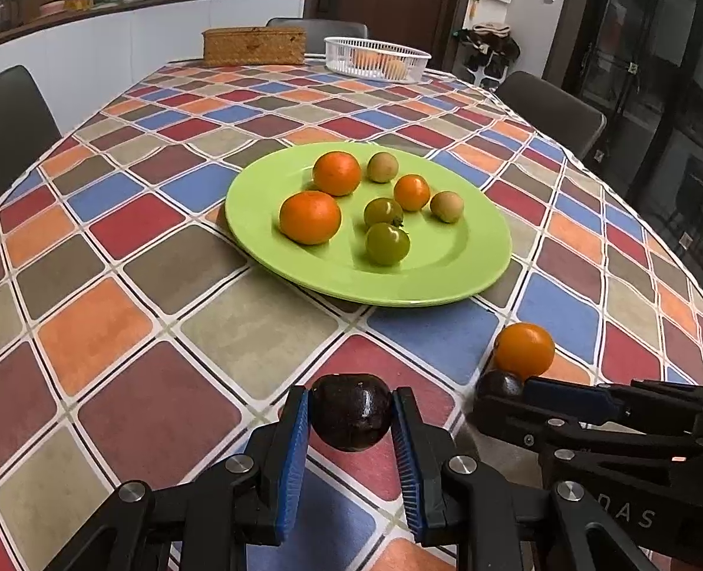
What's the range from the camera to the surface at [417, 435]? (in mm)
Estimated at 94mm.

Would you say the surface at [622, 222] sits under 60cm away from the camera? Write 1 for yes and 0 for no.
1

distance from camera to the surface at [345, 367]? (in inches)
About 7.3in.

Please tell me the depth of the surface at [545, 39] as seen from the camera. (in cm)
Looks like 143.6cm.

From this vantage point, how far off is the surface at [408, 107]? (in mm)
576mm.

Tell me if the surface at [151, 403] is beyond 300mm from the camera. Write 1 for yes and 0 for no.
0

